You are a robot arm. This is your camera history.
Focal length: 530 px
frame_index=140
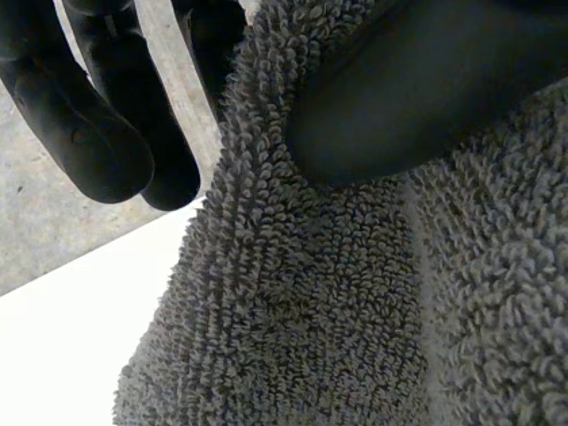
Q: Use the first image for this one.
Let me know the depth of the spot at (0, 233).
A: Somewhere near 0.572 m.
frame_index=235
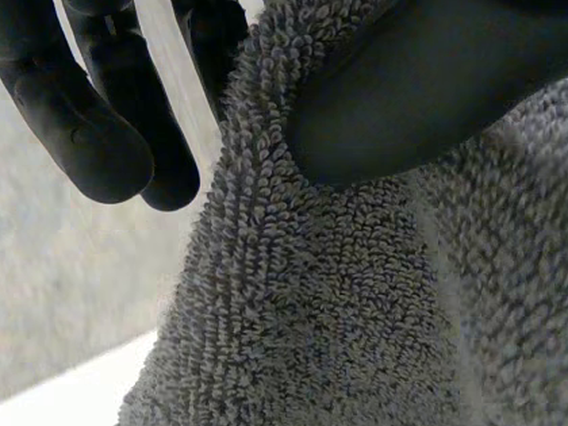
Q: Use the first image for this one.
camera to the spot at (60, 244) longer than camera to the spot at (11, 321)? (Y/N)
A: Y.
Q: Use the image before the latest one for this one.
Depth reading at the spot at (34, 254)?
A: Somewhere near 0.590 m.
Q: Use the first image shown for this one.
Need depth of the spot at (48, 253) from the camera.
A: The camera is 0.595 m from the spot at (48, 253).
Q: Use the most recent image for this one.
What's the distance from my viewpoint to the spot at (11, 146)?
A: It's roughly 0.570 m from the lens.
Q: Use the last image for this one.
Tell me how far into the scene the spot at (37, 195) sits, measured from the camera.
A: Approximately 0.582 m.
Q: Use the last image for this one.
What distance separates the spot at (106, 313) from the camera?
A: The depth is 0.617 m.
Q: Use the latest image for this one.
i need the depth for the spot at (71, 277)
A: 0.600 m from the camera.
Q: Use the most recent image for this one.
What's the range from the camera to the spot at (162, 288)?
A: Maybe 0.643 m.
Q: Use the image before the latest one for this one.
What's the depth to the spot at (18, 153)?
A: Approximately 0.568 m.
